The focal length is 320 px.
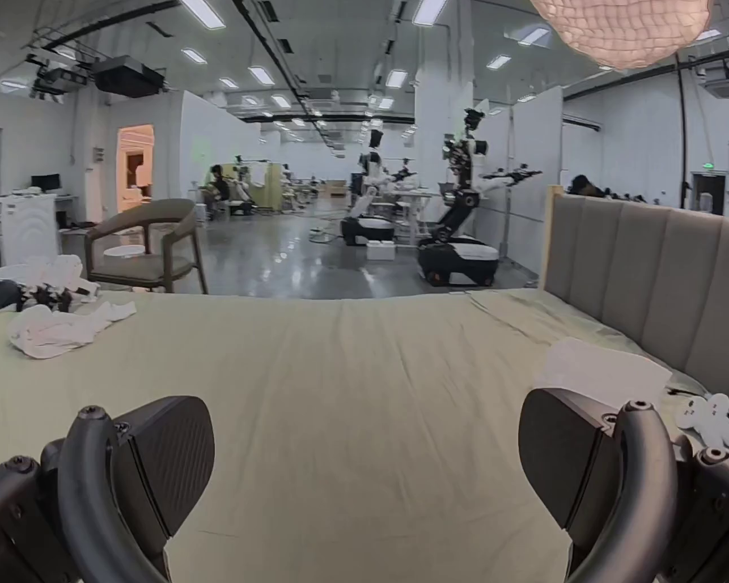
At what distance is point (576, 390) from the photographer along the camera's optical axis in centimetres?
43.0

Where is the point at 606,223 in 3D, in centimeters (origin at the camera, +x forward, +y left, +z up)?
(72.4, -68.1, 16.8)

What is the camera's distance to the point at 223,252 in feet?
13.092

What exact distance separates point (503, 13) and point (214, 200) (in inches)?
297.79

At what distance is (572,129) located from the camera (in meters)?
7.009

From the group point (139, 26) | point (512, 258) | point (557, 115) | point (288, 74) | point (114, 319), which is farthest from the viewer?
point (288, 74)

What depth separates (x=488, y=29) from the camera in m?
5.030

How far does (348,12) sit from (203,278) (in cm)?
671.1

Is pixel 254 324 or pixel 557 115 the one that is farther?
pixel 557 115

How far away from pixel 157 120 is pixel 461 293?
7599 mm

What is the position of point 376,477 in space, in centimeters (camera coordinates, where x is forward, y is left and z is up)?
(38.9, -1.4, -25.0)

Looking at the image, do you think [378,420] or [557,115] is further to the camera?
[557,115]

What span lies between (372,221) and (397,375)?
3600 mm

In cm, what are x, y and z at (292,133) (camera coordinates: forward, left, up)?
(691.8, 174.6, 371.2)

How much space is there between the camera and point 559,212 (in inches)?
37.13

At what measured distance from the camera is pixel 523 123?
8.870ft

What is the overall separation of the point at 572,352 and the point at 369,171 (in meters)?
3.763

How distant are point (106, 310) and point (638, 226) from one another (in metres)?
1.484

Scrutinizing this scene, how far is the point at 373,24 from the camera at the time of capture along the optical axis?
5.360 meters

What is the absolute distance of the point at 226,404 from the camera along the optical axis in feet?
1.680

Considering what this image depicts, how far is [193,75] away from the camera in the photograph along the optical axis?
5.847 metres

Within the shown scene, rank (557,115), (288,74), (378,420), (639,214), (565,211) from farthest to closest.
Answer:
(288,74), (557,115), (565,211), (639,214), (378,420)
